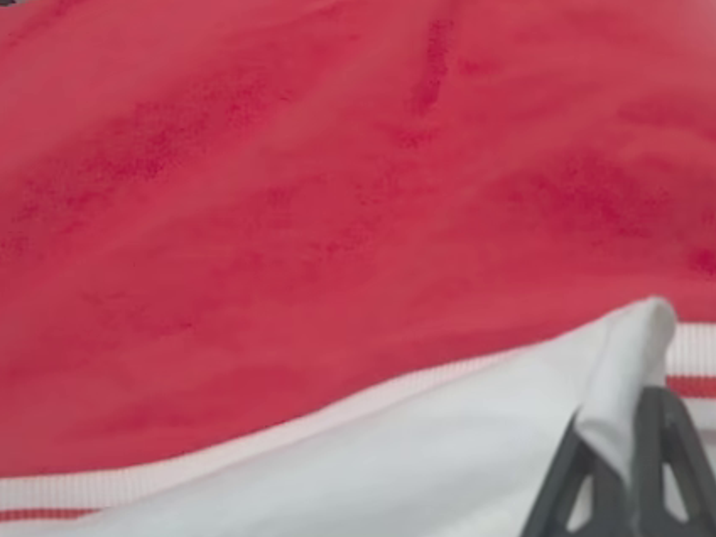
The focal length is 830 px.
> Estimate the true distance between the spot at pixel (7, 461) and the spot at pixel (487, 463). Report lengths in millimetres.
103
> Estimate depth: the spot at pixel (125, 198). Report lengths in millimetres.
232
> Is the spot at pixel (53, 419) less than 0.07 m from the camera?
nope
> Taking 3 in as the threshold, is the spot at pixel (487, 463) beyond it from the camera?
yep
